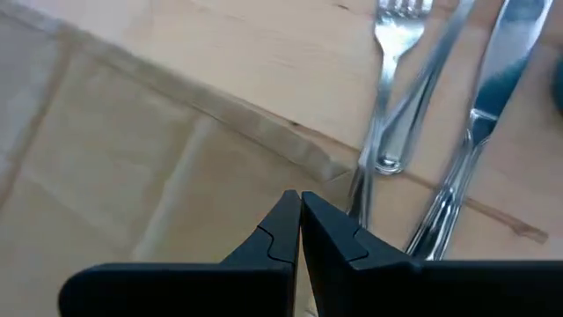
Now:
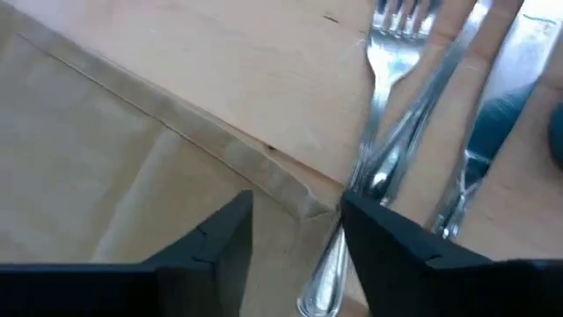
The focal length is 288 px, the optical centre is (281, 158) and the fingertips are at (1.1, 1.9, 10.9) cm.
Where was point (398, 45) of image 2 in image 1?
[402, 21]
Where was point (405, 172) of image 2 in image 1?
[414, 135]
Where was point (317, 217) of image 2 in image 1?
[339, 177]
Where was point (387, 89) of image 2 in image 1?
[395, 62]
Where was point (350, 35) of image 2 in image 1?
[359, 19]
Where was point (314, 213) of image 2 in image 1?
[336, 174]
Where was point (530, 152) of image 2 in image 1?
[536, 107]
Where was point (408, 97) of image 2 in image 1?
[415, 66]
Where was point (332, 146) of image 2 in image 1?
[348, 116]
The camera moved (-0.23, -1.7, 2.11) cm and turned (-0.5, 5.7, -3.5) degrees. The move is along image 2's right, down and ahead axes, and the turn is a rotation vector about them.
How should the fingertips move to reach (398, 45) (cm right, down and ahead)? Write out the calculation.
Same point in image 1: (402, 21)
Lens distortion: small
Without the rotation = (402, 21) rotated by (0.5, -5.7, 3.5) degrees = (378, 30)
Disparity in x = 378 - 398 = -20 px
Pixels from centre = 378 - 281 = 97 px
Depth = (focal length * move right - pixels from centre * move ahead) / disparity = (288 * (-0.23) - 97 * 2.11) / (-20) = (-66.24 - 204.67) / (-20) = -270.91 / (-20) = 13.5 cm
Right of the camera = (x - centre x) * depth / focal length = (398 - 281) * 13.5 / 288 = 5.5 cm
Down from the camera = (y - centre y) * depth / focal length = (45 - 158) * 13.5 / 288 = -5.3 cm
From the fingertips = (right, down, depth) - fingertips = (5.5, -5.3, 13.5) - (1.1, 1.9, 10.9) = (4.4, -7.2, 2.6) cm
If I closed now, would that point be between the fingertips? no
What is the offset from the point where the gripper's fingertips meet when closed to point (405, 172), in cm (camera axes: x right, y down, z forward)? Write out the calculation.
Same point in image 1: (414, 135)
Lens distortion: small
Without the rotation = (414, 135) rotated by (0.5, -5.7, 3.5) degrees = (382, 140)
Disparity in y = 140 - 172 = -32 px
Pixels from centre = 140 - 158 = -18 px
Depth = (focal length * move down - pixels from centre * move ahead) / disparity = (288 * (-1.7) - (-18) * 2.11) / (-32) = (-489.6 - (-37.98)) / (-32) = -451.62 / (-32) = 14.1 cm
Right of the camera = (x - centre x) * depth / focal length = (405 - 281) * 14.1 / 288 = 6.1 cm
Down from the camera = (y - centre y) * depth / focal length = (172 - 158) * 14.1 / 288 = 0.7 cm
From the fingertips = (right, down, depth) - fingertips = (6.1, 0.7, 14.1) - (1.1, 1.9, 10.9) = (5.0, -1.2, 3.2) cm
If I closed now, would that point be between the fingertips? no
